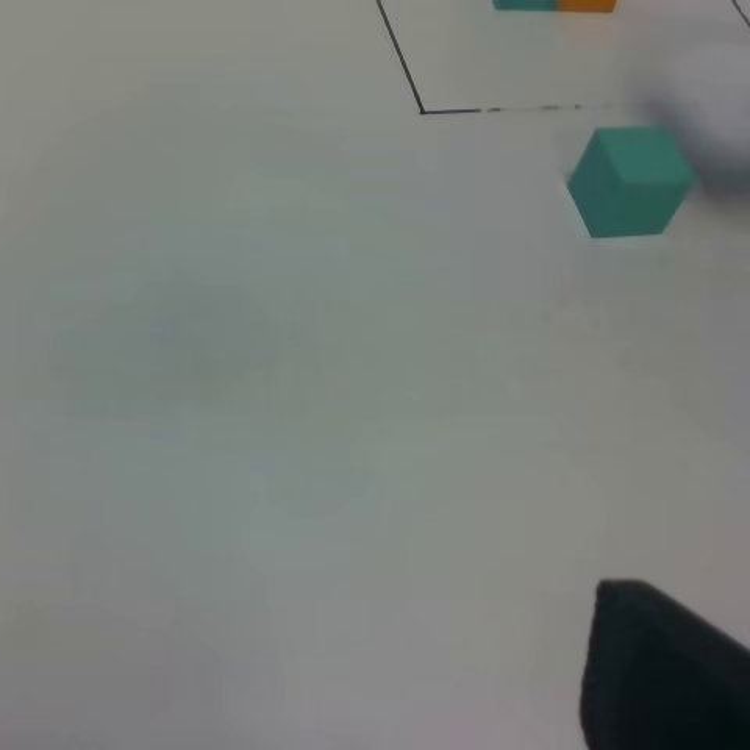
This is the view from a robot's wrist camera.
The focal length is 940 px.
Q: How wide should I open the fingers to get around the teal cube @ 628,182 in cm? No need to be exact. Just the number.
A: 6
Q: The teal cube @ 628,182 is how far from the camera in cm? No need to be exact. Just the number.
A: 47
